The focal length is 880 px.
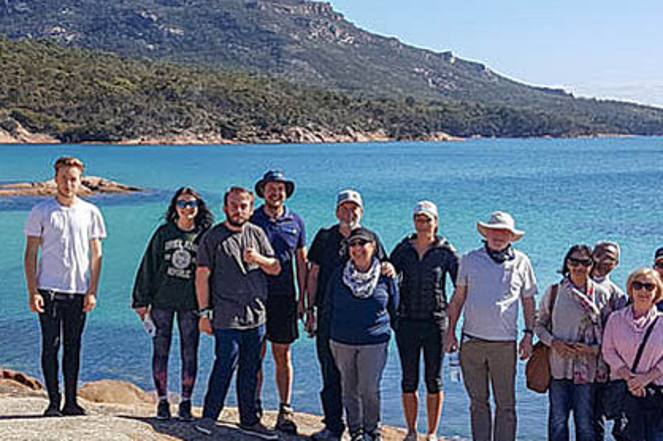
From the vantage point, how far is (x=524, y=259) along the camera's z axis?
659cm

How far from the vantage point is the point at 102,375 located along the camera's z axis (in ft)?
39.2

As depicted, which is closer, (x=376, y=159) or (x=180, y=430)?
(x=180, y=430)

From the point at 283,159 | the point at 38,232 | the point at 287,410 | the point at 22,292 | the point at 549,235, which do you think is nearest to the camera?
the point at 38,232

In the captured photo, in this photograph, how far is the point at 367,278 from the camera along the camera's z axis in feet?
20.9

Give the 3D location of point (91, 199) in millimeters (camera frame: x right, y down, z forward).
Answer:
(-10192, -907, 36850)

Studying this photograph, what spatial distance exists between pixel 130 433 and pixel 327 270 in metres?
2.03

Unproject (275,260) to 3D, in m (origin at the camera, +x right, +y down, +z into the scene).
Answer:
(-0.42, 0.30, 6.55)

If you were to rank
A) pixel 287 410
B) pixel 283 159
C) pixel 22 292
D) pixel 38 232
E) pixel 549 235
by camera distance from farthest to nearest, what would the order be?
1. pixel 283 159
2. pixel 549 235
3. pixel 22 292
4. pixel 287 410
5. pixel 38 232

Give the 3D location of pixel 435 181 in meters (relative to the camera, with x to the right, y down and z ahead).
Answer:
(6.45, -2.42, 55.26)

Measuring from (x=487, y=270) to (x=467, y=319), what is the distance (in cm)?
40

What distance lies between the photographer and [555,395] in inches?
250

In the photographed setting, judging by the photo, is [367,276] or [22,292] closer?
[367,276]

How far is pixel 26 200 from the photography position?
116 ft

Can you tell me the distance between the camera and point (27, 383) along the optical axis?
33.4ft

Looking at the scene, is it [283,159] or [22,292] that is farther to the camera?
[283,159]

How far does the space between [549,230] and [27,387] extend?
77.7 feet

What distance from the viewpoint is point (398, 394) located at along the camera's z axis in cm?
1078

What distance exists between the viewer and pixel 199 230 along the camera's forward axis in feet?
22.0

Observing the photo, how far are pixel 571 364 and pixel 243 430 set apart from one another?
2.53 metres

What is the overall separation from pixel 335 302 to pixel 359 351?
0.40 metres

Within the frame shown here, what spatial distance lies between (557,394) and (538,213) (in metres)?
31.5

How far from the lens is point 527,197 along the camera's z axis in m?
45.1
